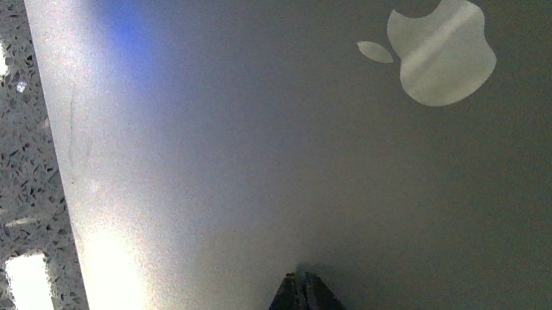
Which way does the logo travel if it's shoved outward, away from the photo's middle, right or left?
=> right
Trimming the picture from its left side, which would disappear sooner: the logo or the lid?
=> the lid
